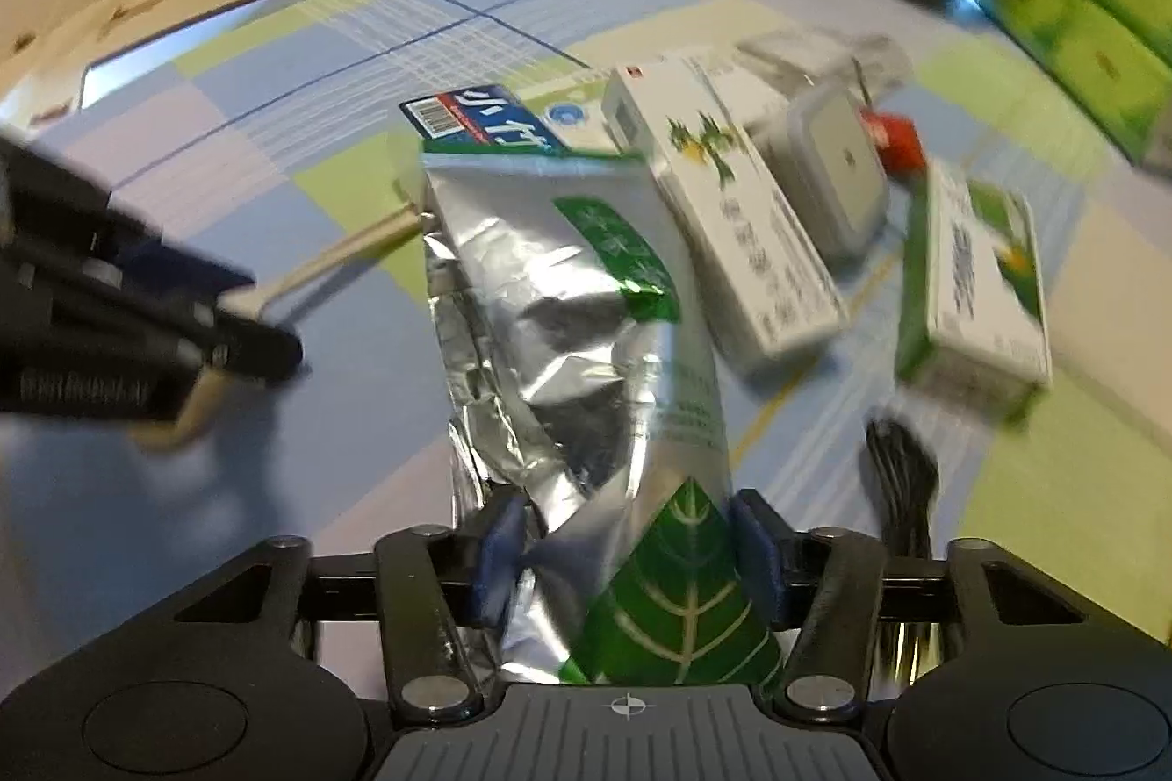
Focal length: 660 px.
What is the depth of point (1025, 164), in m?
0.343
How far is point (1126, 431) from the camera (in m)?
0.227
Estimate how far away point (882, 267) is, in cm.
26.6
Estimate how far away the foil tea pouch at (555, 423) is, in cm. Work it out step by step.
Actual size ≈ 5.9 cm
Opposite edges: (455, 446), (716, 387)
Size in pixels = √((716 - 455)² + (446 - 387)²) = 268 px
Depth = focal length × actual size / size in pixels = 660 × 5.9 / 268 = 14.5 cm
